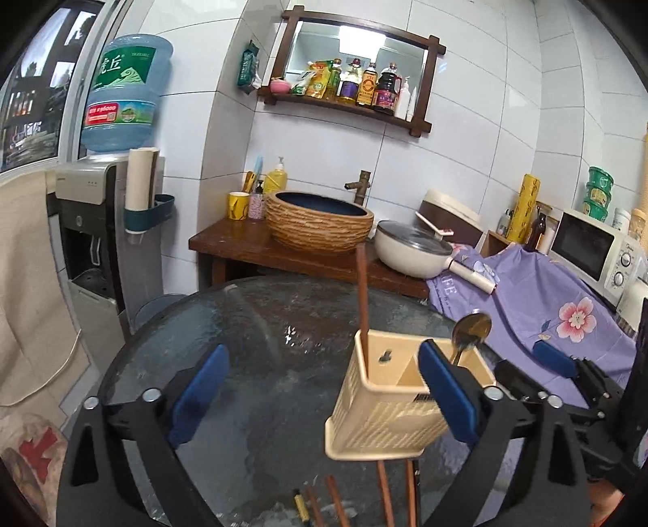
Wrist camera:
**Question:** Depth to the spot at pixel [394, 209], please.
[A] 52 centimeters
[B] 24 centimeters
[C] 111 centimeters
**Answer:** C

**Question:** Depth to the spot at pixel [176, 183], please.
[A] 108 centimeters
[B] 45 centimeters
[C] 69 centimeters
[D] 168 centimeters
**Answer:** C

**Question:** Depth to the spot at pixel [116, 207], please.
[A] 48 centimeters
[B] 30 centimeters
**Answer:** A

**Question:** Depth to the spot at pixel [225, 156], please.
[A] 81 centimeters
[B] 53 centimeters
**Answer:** A

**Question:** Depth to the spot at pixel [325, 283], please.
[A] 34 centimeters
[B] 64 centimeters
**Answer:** B

